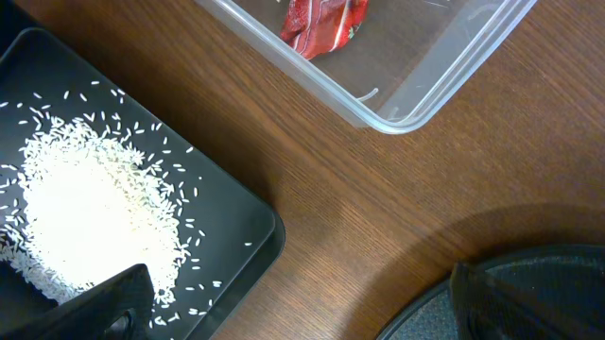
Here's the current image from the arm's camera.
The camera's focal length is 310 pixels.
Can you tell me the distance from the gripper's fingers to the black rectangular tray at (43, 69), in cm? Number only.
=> 27.0
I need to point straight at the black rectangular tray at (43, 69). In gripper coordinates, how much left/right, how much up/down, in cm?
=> left 20.2, then up 3.9
